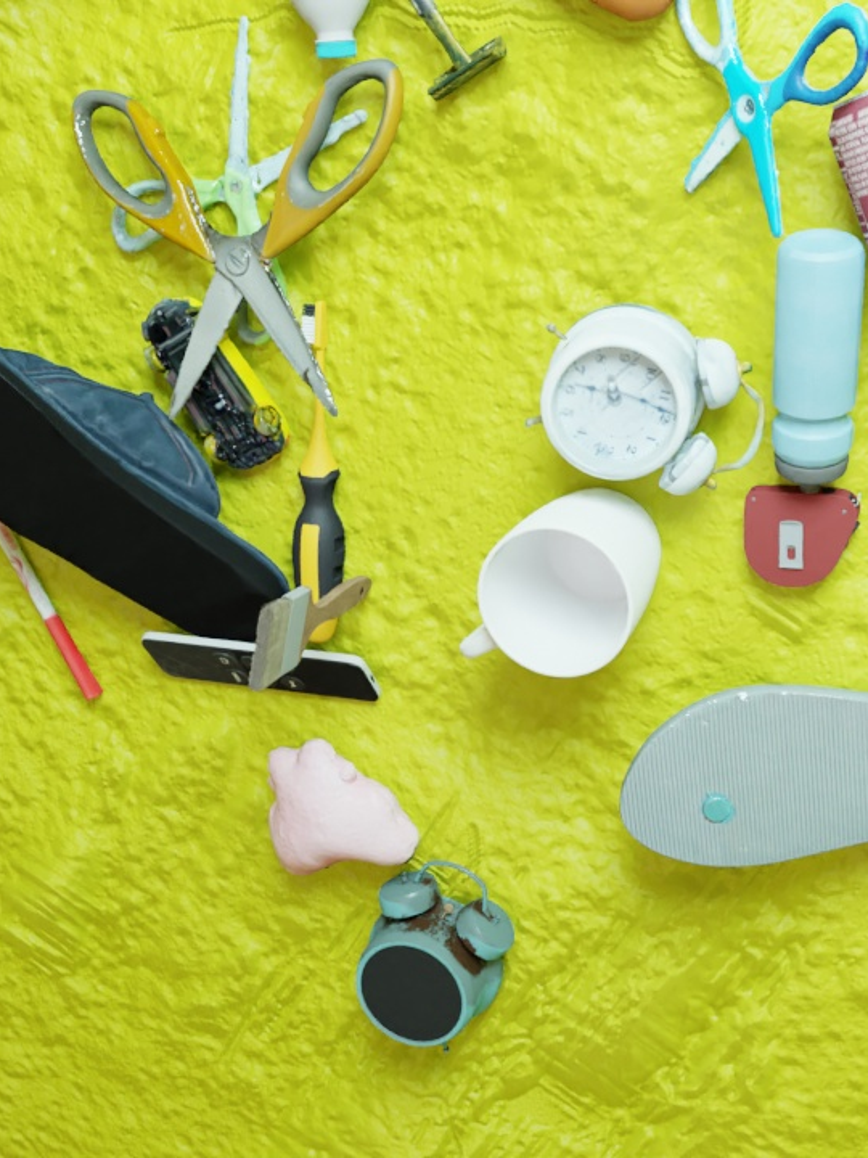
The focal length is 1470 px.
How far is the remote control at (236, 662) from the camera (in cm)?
88.5
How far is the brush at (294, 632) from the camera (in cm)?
79.3
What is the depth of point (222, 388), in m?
0.811
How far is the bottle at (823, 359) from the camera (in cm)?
71.0
